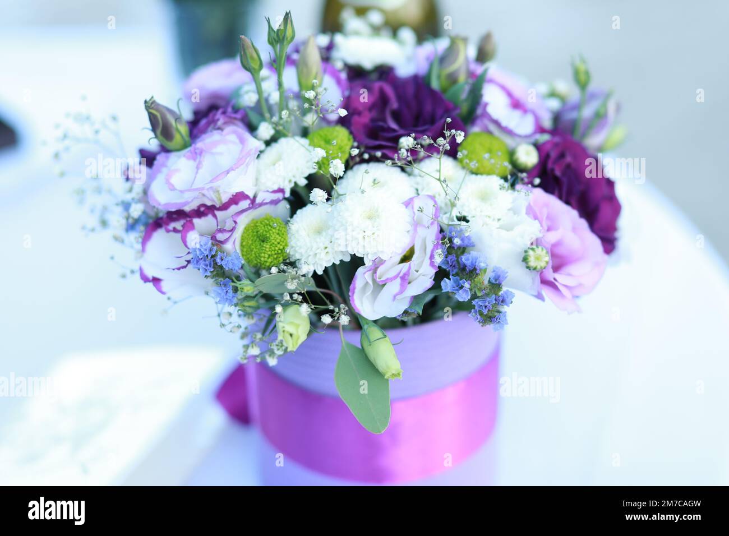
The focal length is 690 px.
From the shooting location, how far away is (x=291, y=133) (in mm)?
563

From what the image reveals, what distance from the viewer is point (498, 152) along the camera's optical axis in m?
0.55

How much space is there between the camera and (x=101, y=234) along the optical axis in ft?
3.52

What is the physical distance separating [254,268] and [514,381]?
41cm

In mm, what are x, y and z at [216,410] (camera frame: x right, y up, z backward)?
(-165, -159, -772)

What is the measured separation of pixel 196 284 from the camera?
21.3 inches

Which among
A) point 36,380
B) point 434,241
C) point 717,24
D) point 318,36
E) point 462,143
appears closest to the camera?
point 434,241

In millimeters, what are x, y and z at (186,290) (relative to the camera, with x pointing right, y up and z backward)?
(-141, -18, -551)

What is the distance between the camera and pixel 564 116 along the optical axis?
69cm

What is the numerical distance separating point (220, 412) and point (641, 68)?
243cm

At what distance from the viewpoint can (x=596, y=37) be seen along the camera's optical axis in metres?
2.83

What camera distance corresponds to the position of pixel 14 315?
0.92m

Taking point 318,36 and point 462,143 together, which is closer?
point 462,143

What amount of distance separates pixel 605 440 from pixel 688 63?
2.36 m

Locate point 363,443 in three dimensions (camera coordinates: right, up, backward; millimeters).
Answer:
(-1, -148, -582)

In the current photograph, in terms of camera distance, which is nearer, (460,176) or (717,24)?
(460,176)

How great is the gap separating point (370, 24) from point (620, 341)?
2.02ft

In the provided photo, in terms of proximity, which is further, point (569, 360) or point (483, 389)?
point (569, 360)

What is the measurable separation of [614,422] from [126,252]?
728mm

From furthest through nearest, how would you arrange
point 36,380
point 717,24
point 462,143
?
1. point 717,24
2. point 36,380
3. point 462,143

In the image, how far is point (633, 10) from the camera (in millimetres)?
2957

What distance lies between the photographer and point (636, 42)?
2.78 metres

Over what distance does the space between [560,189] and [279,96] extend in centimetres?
23
